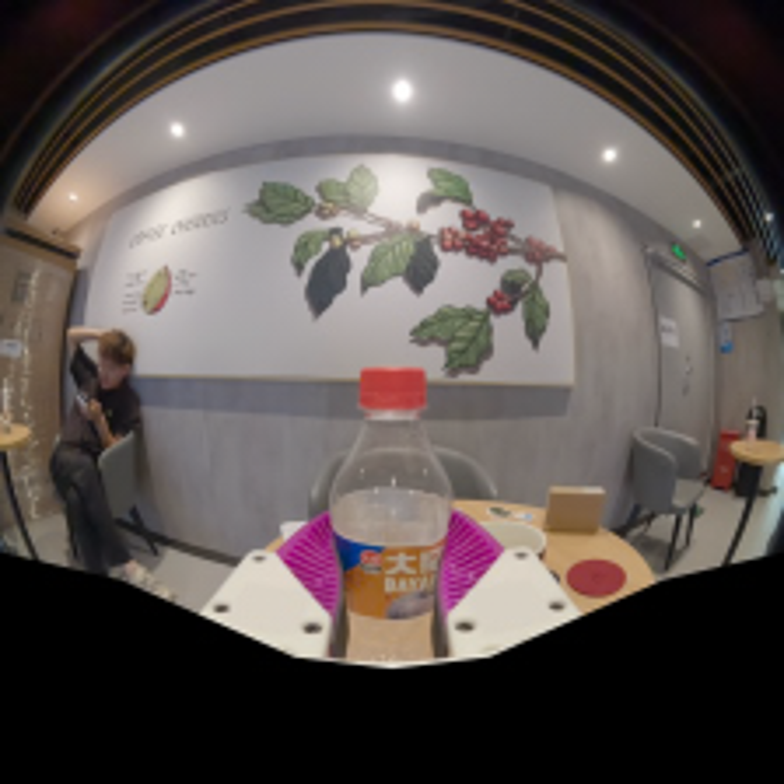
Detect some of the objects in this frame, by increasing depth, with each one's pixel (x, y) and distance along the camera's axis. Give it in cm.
- red round coaster: [600, 579]; 26.4 cm
- white bowl: [505, 533]; 27.6 cm
- small round wooden table: [561, 547]; 37.8 cm
- brown cardboard box: [572, 509]; 42.5 cm
- grey chair: [467, 477]; 106.0 cm
- coffee plant wall picture: [323, 257]; 126.9 cm

